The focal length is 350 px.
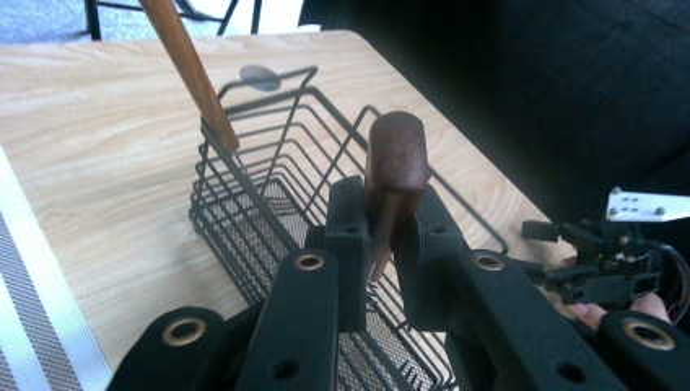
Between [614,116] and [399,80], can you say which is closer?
[399,80]

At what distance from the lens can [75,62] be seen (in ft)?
1.085

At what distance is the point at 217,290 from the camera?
25.7 cm

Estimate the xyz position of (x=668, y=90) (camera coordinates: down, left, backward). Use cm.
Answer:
(-28.2, -86.4, -93.9)

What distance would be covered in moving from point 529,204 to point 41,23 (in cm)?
151.0

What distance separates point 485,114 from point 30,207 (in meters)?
1.349

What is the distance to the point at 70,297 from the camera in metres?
0.219

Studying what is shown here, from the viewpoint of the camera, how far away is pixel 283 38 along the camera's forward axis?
1.650ft

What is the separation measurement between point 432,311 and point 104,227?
25.8 cm

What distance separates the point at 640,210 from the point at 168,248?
1.334ft

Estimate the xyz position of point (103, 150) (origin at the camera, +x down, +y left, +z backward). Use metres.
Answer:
(-0.037, 0.198, -0.287)

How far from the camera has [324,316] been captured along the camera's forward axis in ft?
0.190

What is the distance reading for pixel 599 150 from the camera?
107.7cm

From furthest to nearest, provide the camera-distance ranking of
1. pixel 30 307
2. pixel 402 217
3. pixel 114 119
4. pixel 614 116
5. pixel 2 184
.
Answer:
pixel 614 116, pixel 114 119, pixel 2 184, pixel 30 307, pixel 402 217

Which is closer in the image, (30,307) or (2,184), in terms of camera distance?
(30,307)

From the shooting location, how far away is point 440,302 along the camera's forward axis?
80 millimetres

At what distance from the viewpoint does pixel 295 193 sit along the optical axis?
336 millimetres

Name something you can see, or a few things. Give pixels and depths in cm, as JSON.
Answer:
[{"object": "dark wooden utensil handle", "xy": [396, 163], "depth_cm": 7.7}]
